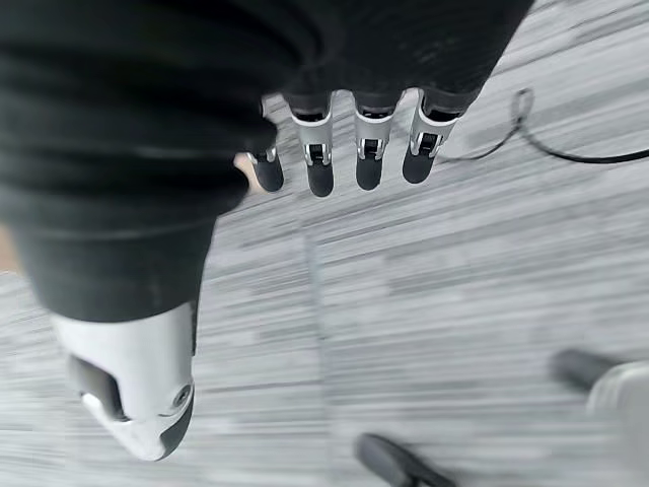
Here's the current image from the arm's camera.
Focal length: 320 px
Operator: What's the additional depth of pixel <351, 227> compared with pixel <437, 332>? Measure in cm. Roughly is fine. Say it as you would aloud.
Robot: nine centimetres
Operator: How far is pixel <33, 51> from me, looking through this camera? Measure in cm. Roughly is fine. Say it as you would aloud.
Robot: four centimetres
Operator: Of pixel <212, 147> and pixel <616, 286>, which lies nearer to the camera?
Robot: pixel <212, 147>
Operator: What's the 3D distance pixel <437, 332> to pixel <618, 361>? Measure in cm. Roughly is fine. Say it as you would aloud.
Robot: twenty-six centimetres
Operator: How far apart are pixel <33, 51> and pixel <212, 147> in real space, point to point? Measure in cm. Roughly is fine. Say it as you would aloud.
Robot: two centimetres
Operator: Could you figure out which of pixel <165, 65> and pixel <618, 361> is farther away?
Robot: pixel <618, 361>
